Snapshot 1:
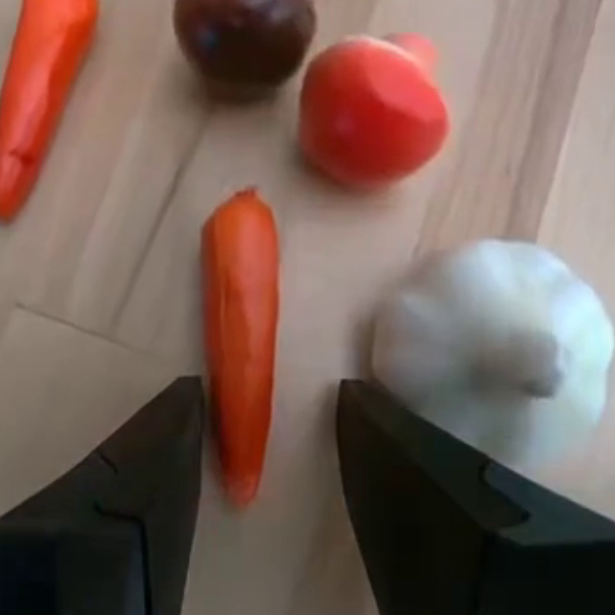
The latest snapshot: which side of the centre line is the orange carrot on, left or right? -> Left
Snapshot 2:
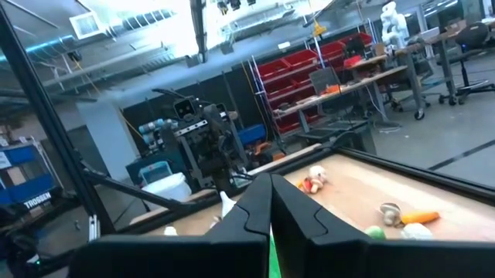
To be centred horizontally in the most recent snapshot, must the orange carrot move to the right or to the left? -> Left
